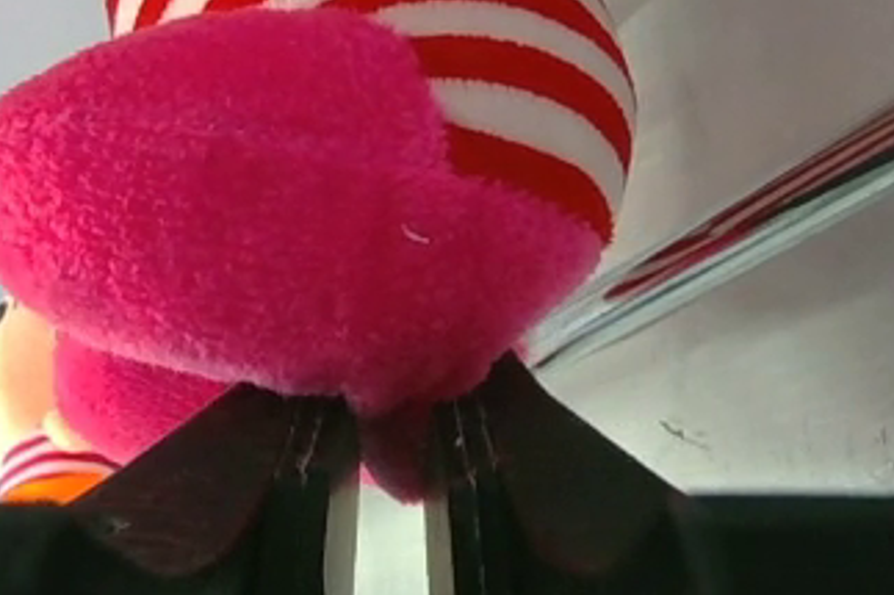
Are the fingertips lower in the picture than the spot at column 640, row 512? no
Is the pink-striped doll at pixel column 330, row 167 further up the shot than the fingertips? yes
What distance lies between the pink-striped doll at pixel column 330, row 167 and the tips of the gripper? 0.051 meters
